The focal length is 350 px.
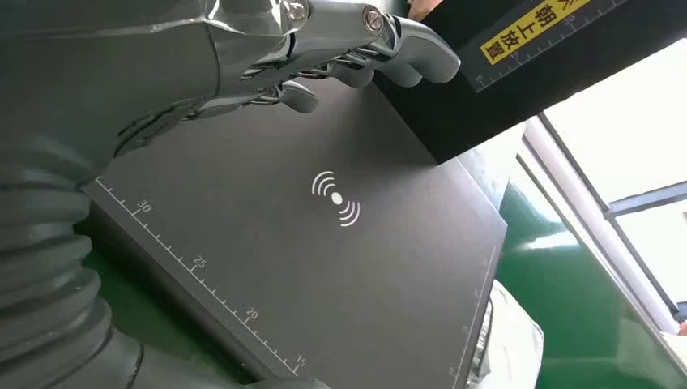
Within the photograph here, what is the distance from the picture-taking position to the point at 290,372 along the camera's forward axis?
126 mm
